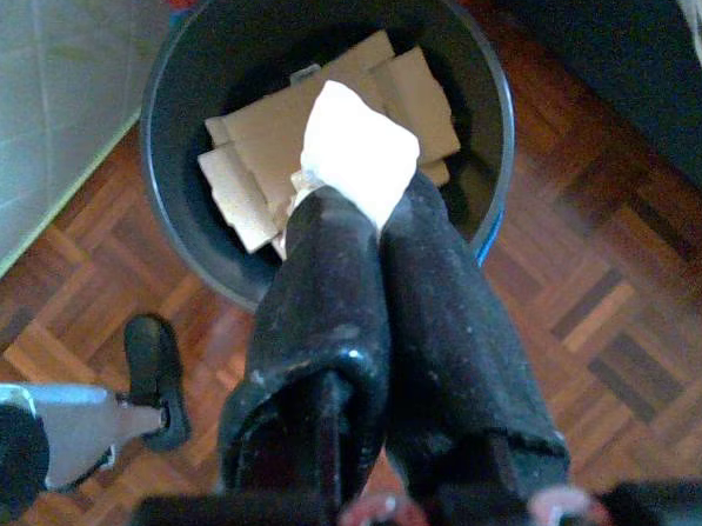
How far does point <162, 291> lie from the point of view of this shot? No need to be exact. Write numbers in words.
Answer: six hundred seventy-nine millimetres
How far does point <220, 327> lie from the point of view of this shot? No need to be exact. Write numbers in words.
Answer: six hundred seventy-six millimetres
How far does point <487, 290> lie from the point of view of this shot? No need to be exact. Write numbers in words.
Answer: sixty-five millimetres
